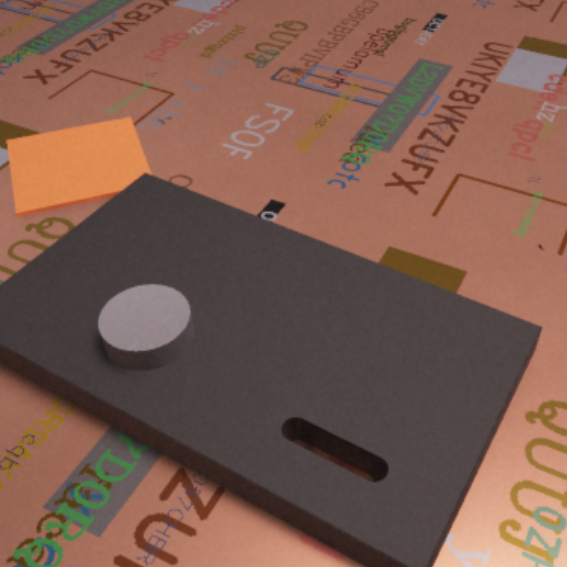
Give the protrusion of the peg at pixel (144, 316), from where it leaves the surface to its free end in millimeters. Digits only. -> 11
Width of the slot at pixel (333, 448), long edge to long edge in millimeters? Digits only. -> 10
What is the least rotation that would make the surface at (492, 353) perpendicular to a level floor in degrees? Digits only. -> 90
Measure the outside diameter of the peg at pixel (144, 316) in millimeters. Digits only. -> 33
